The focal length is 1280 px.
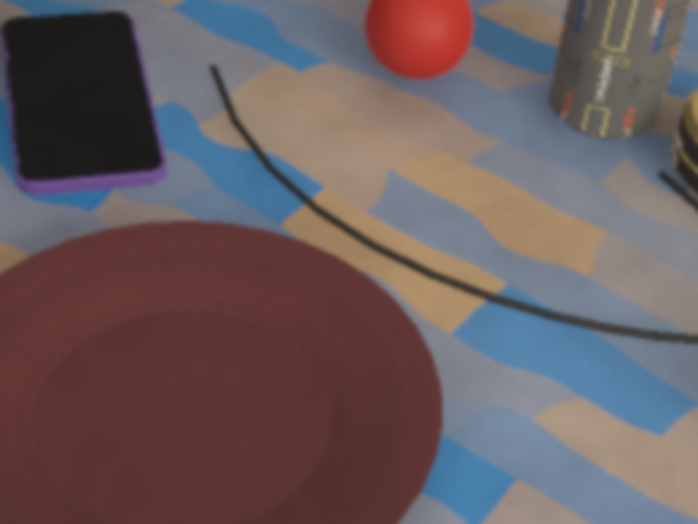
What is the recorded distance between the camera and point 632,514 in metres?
0.514

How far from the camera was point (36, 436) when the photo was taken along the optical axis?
0.520 m

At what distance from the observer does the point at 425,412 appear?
52.7 cm

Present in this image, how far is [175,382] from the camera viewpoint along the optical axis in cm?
54.7

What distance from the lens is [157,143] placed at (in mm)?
662

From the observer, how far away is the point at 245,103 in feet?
2.319
